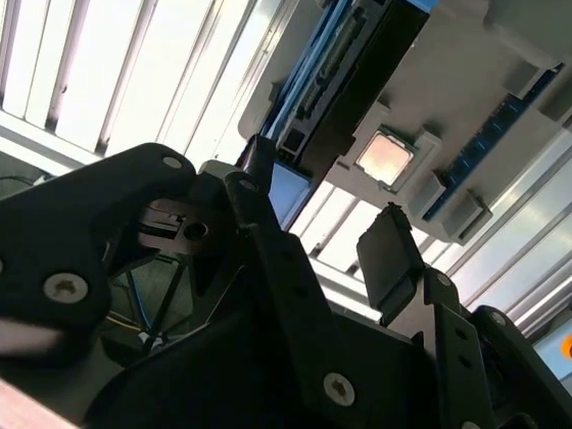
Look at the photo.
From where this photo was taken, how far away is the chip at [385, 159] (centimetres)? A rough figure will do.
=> 30 centimetres
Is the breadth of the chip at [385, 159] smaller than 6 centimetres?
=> Yes
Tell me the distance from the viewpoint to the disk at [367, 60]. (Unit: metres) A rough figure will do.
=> 0.13 metres
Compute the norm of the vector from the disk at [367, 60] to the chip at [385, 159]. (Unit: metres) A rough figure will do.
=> 0.17 metres
